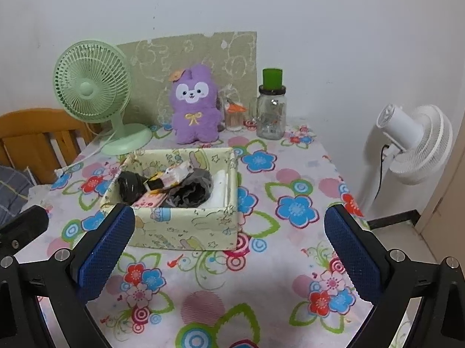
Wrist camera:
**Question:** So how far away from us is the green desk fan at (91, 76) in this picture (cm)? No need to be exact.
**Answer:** Close to 44 cm.

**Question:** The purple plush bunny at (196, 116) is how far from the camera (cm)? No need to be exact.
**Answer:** About 60 cm.

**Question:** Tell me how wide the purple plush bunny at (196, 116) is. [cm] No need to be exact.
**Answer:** Maybe 12 cm.

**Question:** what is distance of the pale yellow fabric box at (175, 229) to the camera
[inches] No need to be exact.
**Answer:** It's about 11 in away.

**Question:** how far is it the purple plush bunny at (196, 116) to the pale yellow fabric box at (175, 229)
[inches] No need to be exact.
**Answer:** It comes to 14 in.

